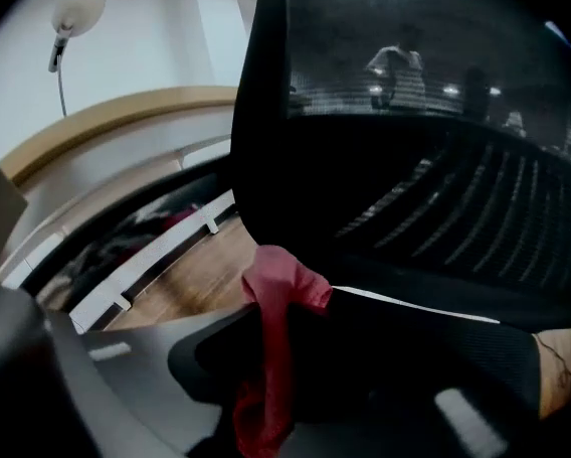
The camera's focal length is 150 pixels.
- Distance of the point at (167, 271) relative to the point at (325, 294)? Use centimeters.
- About 126.9 centimeters
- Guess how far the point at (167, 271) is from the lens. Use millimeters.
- About 944 millimeters
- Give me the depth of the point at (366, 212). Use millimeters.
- About 97 millimeters
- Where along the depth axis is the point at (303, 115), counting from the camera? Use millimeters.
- About 87 millimeters
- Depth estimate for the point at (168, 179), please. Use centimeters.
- About 7.9 centimeters
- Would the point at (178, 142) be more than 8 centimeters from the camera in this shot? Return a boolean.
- True
